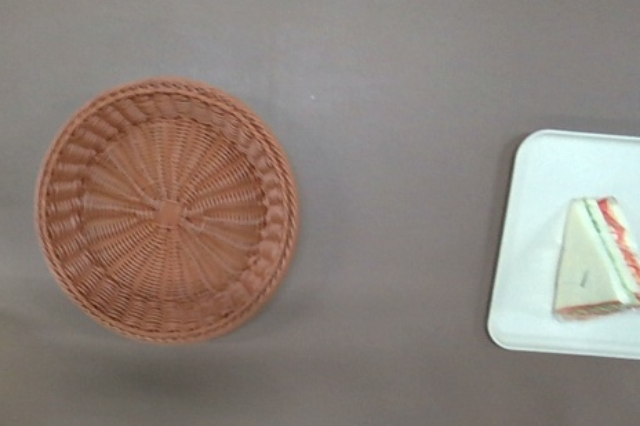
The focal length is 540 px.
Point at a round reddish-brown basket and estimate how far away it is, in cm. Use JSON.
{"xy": [168, 203], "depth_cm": 62.9}
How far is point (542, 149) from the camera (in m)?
0.622
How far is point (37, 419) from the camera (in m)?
0.699
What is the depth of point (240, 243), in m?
0.635
